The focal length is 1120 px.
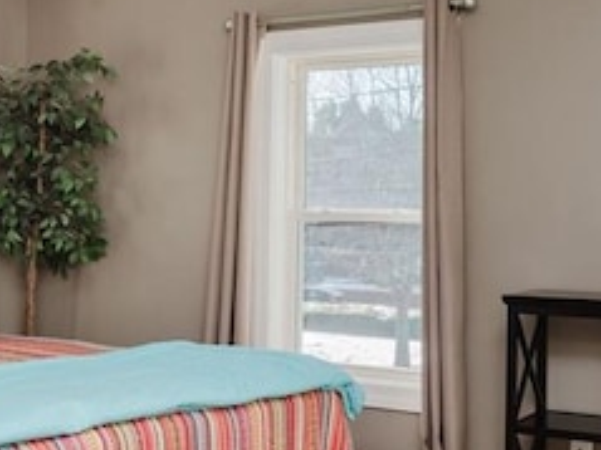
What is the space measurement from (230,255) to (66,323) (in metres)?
1.08

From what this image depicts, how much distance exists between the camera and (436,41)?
14.0 feet

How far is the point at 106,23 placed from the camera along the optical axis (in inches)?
203

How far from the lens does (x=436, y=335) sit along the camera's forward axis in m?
4.21

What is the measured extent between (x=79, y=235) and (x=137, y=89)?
72 centimetres

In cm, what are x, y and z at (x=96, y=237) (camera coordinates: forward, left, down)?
(501, 92, 6)

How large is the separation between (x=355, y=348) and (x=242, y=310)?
0.50 meters

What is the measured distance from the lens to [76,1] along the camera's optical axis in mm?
5236

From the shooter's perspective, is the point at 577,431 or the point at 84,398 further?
the point at 577,431

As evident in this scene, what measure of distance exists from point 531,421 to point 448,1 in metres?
1.59

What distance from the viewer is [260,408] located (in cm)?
318

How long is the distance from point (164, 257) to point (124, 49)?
38.3 inches

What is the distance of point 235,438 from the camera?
3050 millimetres

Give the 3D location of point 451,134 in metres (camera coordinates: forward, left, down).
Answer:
(4.23, -0.57, -0.34)

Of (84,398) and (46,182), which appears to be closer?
(84,398)

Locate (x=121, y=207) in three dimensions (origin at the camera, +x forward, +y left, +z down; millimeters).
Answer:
(5127, 821, -80)

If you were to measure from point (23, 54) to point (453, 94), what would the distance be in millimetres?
2262

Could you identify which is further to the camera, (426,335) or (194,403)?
(426,335)

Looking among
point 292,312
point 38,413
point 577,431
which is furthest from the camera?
point 292,312

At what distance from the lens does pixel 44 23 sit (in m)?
5.36

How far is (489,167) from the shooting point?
425 cm

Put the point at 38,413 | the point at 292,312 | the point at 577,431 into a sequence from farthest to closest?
the point at 292,312 > the point at 577,431 > the point at 38,413

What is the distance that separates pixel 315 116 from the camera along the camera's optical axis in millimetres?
4812
